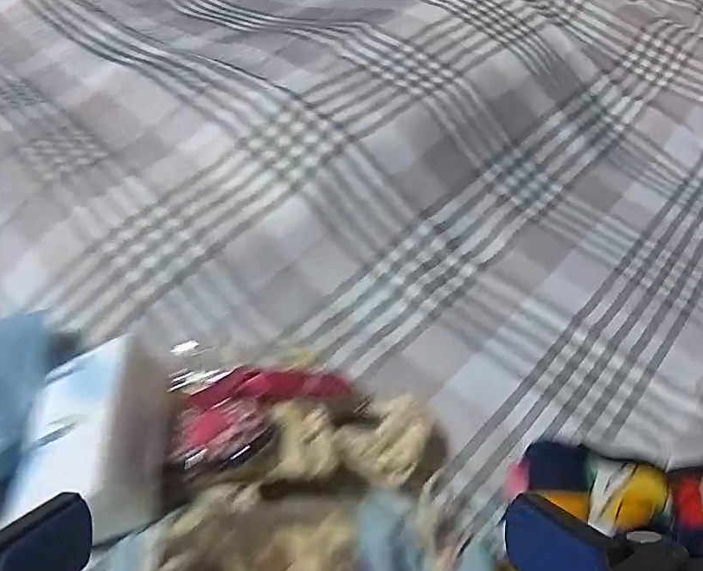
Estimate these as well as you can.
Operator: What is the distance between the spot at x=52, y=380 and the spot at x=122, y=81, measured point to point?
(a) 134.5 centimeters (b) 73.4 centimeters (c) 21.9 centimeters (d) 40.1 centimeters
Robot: (c) 21.9 centimeters
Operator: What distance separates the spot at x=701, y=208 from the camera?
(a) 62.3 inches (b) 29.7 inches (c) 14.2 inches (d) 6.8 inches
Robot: (c) 14.2 inches
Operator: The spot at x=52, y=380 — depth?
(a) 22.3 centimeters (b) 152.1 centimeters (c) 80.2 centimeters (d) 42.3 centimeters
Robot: (a) 22.3 centimeters
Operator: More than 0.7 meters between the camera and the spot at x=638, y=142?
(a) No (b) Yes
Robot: (a) No
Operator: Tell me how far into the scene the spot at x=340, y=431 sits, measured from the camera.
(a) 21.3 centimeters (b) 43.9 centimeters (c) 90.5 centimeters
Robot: (a) 21.3 centimeters
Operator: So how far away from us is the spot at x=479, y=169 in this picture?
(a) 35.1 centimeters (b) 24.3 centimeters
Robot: (a) 35.1 centimeters
